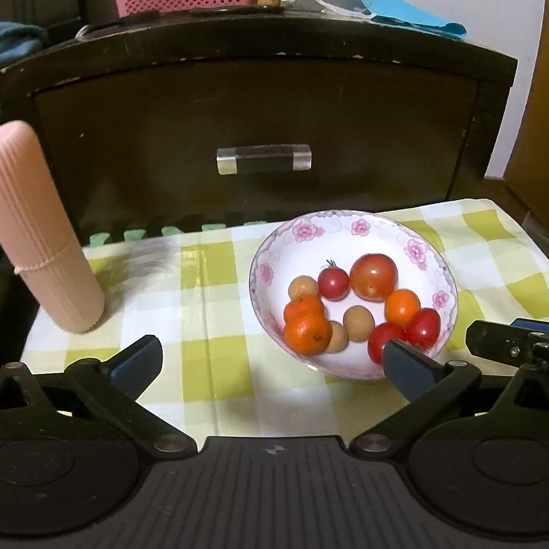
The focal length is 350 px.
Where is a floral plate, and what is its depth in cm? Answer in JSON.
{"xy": [302, 245], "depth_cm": 34.1}
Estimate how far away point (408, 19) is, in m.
0.364
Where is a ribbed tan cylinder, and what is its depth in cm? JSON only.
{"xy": [6, 170], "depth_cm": 16.0}
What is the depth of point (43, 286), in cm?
22.7
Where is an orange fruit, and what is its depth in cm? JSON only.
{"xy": [307, 334], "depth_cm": 23.6}
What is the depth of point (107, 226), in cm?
36.9
